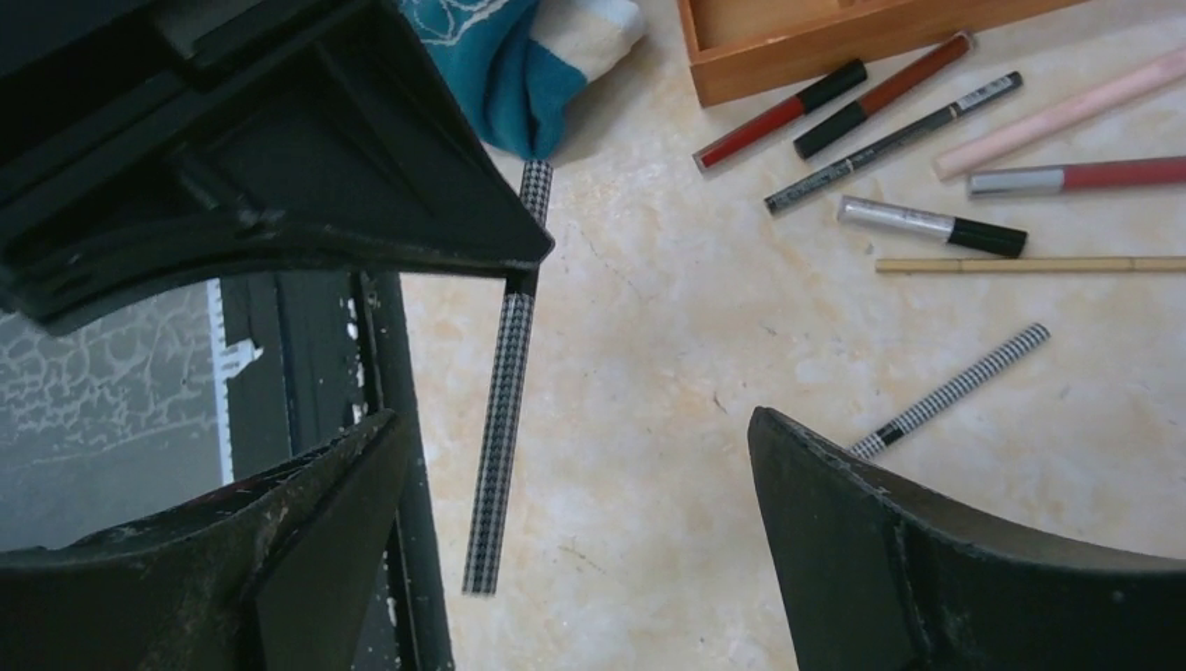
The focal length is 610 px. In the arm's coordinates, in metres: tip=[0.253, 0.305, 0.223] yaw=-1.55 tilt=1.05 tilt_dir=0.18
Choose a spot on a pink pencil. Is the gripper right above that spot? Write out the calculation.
Pink pencil: pixel (1154, 76)
Where the gripper would land: (681, 429)
Error right in the picture ≈ 0.241 m
Error up in the picture ≈ 0.172 m
Picture right, in the arm's axes = (cos(yaw), sin(yaw)) = (cos(-1.55), sin(-1.55)) = (0.021, -1.000)
Picture up, in the arm's axes = (-sin(yaw), cos(yaw)) = (1.000, 0.021)
Move = error right × picture right + error up × picture up = 0.241 × (0.021, -1.000) + 0.172 × (1.000, 0.021) = (0.177, -0.237) m
New position = tip + move = (0.253, 0.305) + (0.177, -0.237) = (0.430, 0.068) m
Distance to move = √(0.177² + (-0.237)²) = 0.296 m
Lined up (within 0.02 m)? 0.296 ≥ 0.02, so no
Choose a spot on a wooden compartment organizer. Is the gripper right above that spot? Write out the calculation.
Wooden compartment organizer: pixel (764, 42)
Where the gripper would land: (681, 429)
Error right in the picture ≈ 0.055 m
Error up in the picture ≈ 0.199 m
Picture right, in the arm's axes = (cos(yaw), sin(yaw)) = (cos(-1.55), sin(-1.55)) = (0.021, -1.000)
Picture up, in the arm's axes = (-sin(yaw), cos(yaw)) = (1.000, 0.021)
Move = error right × picture right + error up × picture up = 0.055 × (0.021, -1.000) + 0.199 × (1.000, 0.021) = (0.200, -0.051) m
New position = tip + move = (0.253, 0.305) + (0.200, -0.051) = (0.453, 0.254) m
Distance to move = √(0.200² + (-0.051)²) = 0.206 m
Lined up (within 0.02 m)? 0.206 ≥ 0.02, so no
